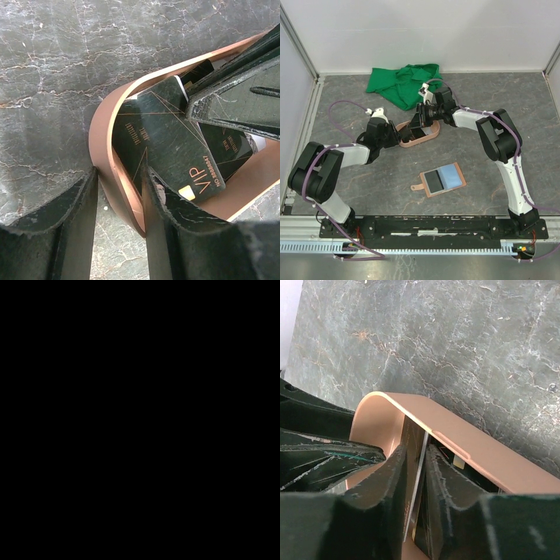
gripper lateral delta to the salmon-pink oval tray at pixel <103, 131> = left 7 mm
